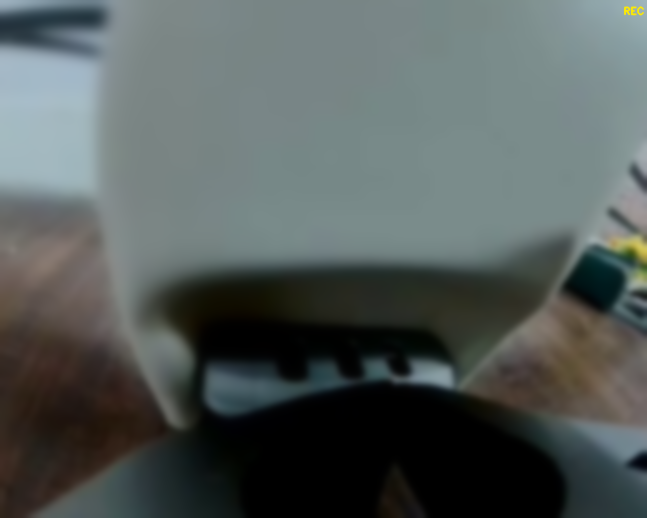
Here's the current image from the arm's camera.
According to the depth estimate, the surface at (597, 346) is 265mm from the camera.
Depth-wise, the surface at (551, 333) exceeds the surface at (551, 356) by 45mm.
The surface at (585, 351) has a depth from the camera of 251mm.
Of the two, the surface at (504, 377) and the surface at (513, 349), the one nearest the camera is the surface at (504, 377).
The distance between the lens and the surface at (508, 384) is 198mm.
